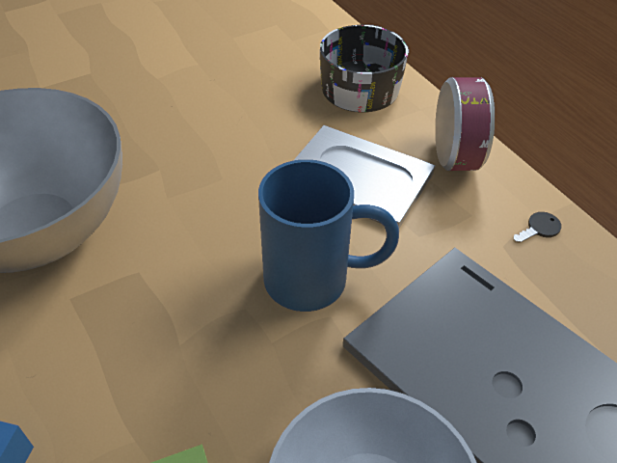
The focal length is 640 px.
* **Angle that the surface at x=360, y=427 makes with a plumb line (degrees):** 45°
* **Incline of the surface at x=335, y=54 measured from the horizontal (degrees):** 85°
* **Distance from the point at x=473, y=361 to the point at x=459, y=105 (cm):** 22.2 centimetres
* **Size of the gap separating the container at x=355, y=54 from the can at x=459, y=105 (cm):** 5.6 centimetres
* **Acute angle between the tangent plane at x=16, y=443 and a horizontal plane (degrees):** 90°
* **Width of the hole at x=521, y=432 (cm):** 1.9 centimetres
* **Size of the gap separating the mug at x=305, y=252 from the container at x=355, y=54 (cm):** 18.8 centimetres
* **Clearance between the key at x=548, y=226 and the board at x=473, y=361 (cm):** 5.2 centimetres
